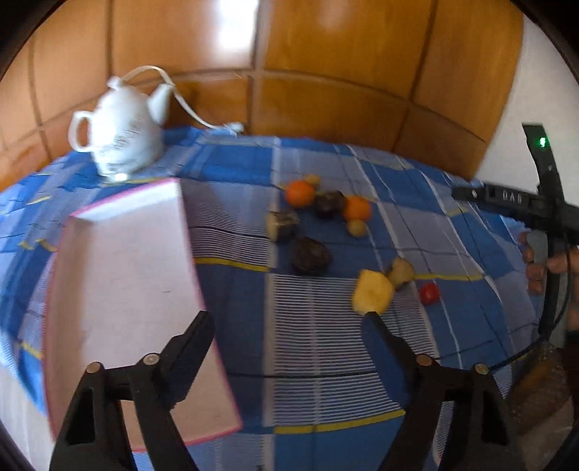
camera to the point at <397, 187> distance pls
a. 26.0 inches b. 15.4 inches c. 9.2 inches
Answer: b. 15.4 inches
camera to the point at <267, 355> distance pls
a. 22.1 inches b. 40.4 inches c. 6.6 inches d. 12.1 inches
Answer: c. 6.6 inches
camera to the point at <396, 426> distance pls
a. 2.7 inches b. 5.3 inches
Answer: b. 5.3 inches
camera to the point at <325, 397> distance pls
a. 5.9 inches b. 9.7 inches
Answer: a. 5.9 inches
